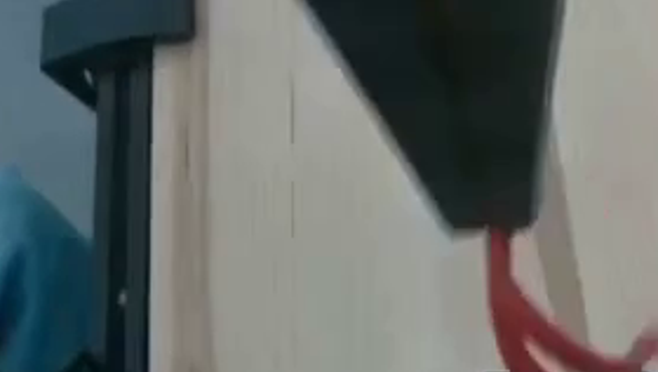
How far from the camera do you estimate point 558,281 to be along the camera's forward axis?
0.227 meters

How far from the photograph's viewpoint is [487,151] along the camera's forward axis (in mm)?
81

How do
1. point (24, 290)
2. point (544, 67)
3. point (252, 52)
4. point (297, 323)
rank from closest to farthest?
1. point (544, 67)
2. point (297, 323)
3. point (252, 52)
4. point (24, 290)

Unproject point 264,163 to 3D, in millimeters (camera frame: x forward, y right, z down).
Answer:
(276, -21, -7)

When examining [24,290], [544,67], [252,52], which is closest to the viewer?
[544,67]

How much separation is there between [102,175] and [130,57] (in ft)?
0.154

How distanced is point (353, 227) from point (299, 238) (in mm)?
19

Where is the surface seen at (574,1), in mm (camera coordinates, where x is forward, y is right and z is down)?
(262, 85, -64)

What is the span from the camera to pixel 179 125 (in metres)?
0.293

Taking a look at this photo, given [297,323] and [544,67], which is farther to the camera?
[297,323]

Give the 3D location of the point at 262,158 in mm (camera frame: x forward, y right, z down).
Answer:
(277, -21, -9)

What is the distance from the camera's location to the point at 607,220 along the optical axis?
229 mm

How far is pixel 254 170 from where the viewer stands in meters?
0.276

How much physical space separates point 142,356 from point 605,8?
0.635 ft

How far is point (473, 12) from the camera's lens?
7.5cm

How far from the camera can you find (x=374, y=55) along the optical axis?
8.0 centimetres

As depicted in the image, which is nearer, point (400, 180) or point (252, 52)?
point (400, 180)

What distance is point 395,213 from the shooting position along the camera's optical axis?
0.253 m

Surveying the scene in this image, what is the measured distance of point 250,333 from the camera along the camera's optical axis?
0.253m

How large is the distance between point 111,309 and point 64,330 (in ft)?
1.662

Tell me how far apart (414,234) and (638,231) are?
7.1 centimetres
